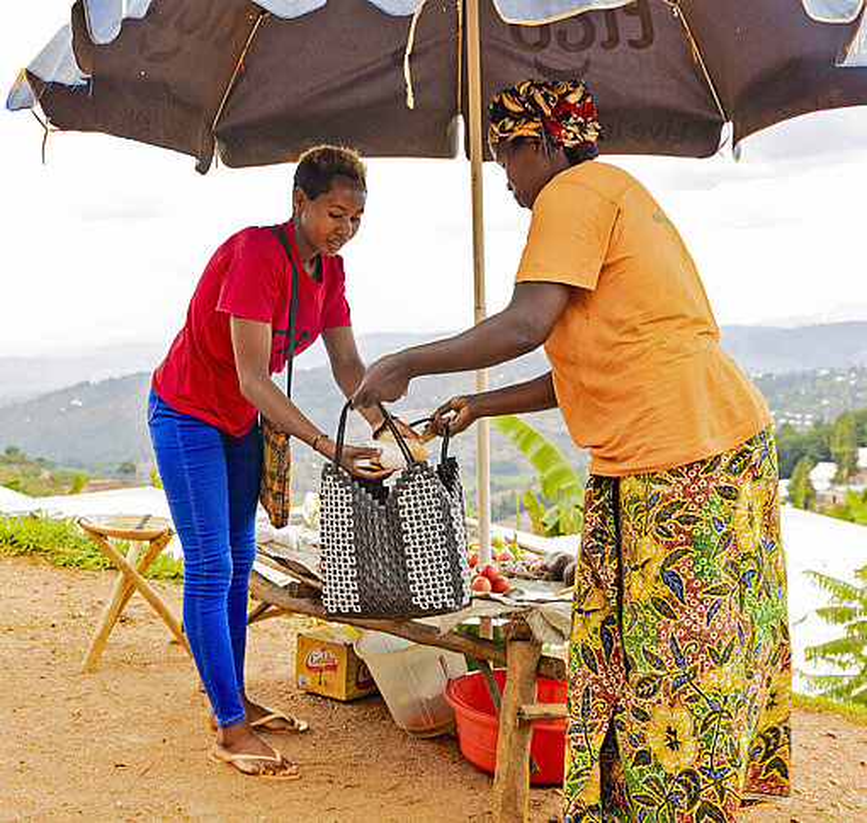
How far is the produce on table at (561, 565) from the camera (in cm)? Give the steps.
Edge pixels: (545, 566), (574, 566)
True span ≈ 10.4 cm
Span in the image = 574 - 545 = 29 px
Focal length ≈ 950 px
Depth = focal length * true span / span in the image = 950 * 10.4 / 29 = 340.7 cm
